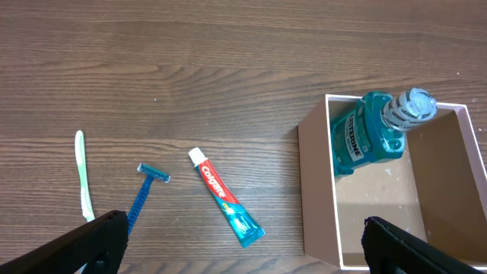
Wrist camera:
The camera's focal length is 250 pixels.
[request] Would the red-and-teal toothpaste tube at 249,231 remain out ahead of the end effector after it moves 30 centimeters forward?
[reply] No
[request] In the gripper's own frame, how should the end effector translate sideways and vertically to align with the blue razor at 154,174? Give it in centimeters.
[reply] The in-plane displacement from the gripper axis to the blue razor at 154,174 amounts to 11.5 centimeters left and 11.1 centimeters down.
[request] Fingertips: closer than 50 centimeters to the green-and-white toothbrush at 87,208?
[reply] Yes
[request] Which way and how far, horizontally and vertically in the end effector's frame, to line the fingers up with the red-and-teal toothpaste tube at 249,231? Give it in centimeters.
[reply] Move the gripper 0.7 centimeters right and 17.6 centimeters down.
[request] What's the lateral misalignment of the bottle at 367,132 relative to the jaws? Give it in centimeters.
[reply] Just about 12.8 centimeters right.
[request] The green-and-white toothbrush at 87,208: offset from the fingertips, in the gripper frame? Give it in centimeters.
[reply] The fingertips will meet the green-and-white toothbrush at 87,208 after a gripper-frame move of 19.6 centimeters left, 14.2 centimeters down and 16.4 centimeters forward.
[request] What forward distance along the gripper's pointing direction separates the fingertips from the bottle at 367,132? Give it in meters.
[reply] 0.160 meters.
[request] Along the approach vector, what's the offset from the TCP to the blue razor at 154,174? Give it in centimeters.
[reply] It's 19.5 centimeters.
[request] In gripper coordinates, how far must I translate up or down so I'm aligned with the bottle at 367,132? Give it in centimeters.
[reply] The TCP, moving up or down in the end effector's frame to center on the bottle at 367,132, needs to go 3.5 centimeters down.
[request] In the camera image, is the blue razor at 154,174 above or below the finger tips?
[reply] In the camera image, the blue razor at 154,174 is above the finger tips.
